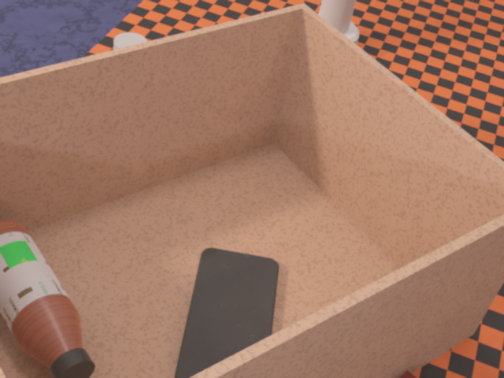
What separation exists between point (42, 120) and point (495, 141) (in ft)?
1.769

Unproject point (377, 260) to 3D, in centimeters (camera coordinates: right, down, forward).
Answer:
(12.0, 6.8, 71.1)

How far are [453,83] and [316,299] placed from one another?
1.412ft

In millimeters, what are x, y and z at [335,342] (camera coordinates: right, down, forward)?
(53, 98, 474)

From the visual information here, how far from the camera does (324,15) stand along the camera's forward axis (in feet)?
3.055

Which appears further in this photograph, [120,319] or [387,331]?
[120,319]

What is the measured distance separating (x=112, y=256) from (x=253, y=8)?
494 mm

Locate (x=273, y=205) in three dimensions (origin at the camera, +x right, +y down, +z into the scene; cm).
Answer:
(2.2, 1.7, 74.5)

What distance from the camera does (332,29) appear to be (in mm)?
683

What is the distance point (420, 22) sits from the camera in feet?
3.507

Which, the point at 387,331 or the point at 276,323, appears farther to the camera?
the point at 276,323

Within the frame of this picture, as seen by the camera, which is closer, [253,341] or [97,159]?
[253,341]

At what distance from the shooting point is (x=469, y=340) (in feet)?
2.173

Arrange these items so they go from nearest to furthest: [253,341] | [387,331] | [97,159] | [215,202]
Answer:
[387,331], [253,341], [97,159], [215,202]

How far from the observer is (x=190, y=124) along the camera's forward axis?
0.714 metres

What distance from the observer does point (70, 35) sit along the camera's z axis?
235.2 cm

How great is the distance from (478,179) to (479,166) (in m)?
0.012

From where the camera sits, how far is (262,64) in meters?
0.721

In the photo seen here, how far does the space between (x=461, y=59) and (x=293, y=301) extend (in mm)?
510

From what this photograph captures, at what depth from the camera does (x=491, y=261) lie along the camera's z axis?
1.833ft

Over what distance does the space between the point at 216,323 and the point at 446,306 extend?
0.187 m

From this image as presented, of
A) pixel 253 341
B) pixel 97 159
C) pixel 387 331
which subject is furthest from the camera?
pixel 97 159

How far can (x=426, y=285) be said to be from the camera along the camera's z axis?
50.7 cm
